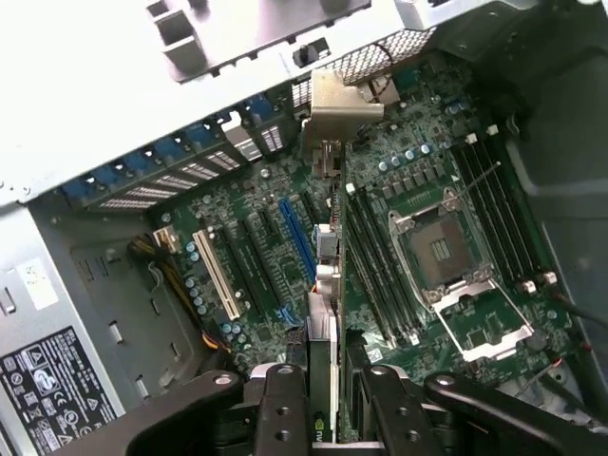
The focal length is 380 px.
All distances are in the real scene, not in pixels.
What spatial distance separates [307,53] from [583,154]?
0.210 meters

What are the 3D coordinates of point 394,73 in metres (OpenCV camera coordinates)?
(0.080, -0.138, 0.324)

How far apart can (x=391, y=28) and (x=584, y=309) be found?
302mm

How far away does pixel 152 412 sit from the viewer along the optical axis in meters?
0.084

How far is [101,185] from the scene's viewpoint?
9.29 inches

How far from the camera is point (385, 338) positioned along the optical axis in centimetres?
34.9

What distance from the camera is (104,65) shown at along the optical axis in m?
0.356

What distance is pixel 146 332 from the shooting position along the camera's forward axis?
0.268m

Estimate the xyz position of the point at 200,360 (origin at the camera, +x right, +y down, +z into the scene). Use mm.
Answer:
(-91, 113, 330)

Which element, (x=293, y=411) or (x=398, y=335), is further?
(x=398, y=335)

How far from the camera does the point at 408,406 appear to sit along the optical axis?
0.087 metres

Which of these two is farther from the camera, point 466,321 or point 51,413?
point 466,321

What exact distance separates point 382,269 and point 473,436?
0.826 ft

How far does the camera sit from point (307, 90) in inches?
10.61

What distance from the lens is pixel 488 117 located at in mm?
341

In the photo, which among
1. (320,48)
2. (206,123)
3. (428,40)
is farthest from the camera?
(428,40)

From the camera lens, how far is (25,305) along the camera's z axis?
20.4 cm

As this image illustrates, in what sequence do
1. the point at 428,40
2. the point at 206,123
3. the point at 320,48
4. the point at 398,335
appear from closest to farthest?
1. the point at 320,48
2. the point at 206,123
3. the point at 428,40
4. the point at 398,335

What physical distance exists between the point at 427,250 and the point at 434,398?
261 millimetres

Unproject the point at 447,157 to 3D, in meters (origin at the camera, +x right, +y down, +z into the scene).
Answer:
(0.133, -0.070, 0.343)

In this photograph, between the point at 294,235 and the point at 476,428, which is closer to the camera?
the point at 476,428

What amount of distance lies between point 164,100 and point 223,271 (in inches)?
7.23

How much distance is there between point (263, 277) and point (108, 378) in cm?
16.2
